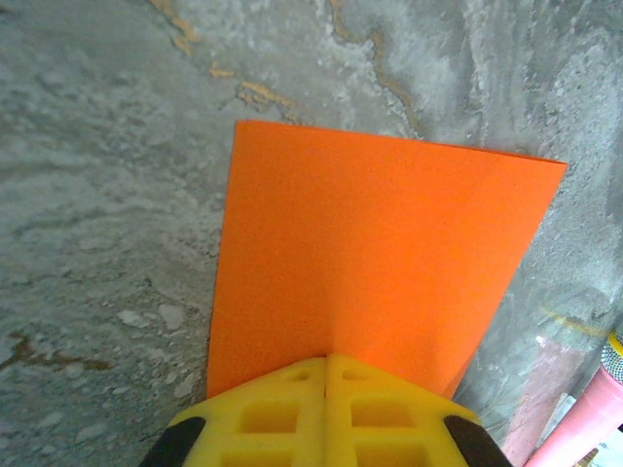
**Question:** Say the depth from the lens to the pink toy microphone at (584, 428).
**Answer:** roughly 0.299 m

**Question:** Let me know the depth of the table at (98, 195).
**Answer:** roughly 0.048 m

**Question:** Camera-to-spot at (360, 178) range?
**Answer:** roughly 0.070 m

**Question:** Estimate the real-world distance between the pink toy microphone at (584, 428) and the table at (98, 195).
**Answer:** roughly 0.382 m

